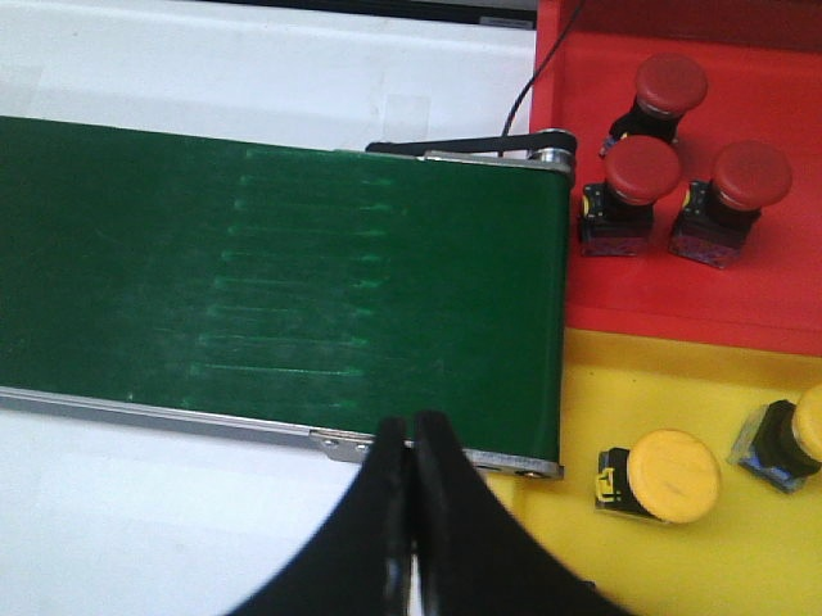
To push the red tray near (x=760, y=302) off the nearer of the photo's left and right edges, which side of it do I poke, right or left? left
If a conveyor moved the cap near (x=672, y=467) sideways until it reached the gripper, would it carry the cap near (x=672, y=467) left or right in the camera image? left
